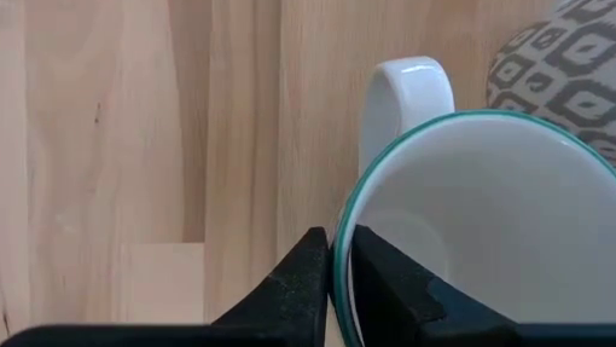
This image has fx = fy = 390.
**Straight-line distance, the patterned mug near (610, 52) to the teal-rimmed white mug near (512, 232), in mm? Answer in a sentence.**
Going straight from the patterned mug near (610, 52) to the teal-rimmed white mug near (512, 232) covers 74 mm.

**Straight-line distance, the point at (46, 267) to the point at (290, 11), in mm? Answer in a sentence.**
Going straight from the point at (46, 267) to the point at (290, 11) covers 191 mm.

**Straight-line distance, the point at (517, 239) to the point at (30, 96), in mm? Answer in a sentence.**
Going straight from the point at (517, 239) to the point at (30, 96) covers 234 mm.

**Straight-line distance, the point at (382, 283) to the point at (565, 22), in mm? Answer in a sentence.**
Going straight from the point at (382, 283) to the point at (565, 22) covers 152 mm.

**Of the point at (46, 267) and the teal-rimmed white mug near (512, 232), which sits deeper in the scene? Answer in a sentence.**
Between the point at (46, 267) and the teal-rimmed white mug near (512, 232), the more distant from the lens is the point at (46, 267).

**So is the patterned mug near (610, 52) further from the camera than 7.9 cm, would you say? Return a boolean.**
true

